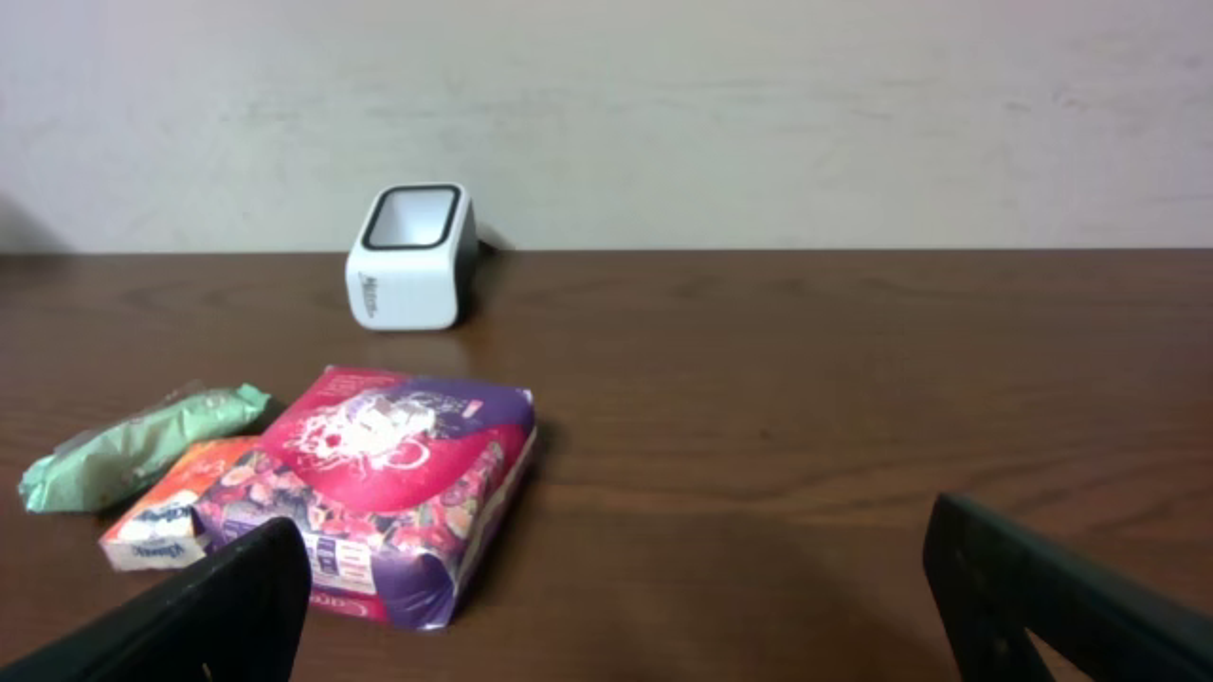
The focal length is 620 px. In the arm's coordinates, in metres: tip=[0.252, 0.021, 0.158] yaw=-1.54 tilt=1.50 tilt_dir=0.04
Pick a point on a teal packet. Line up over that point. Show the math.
Teal packet: pixel (116, 457)
Spot straight below the gripper: below the image
Error right in the image ≈ -0.269 m
Error up in the image ≈ 0.187 m
Image right, in the arm's axes = (cos(yaw), sin(yaw)) = (cos(-1.54), sin(-1.54)) = (0.031, -1.000)
Image up, in the arm's axes = (-sin(yaw), cos(yaw)) = (1.000, 0.031)
Move = error right · image right + error up · image up = -0.269 · (0.031, -1.000) + 0.187 · (1.000, 0.031) = (0.179, 0.275) m
New position = tip + move = (0.252, 0.021) + (0.179, 0.275) = (0.431, 0.296) m
Length of the move = √(0.179² + 0.275²) = 0.328 m
Lined up to begin with (within 0.02 m)? 0.328 ≥ 0.02, so no
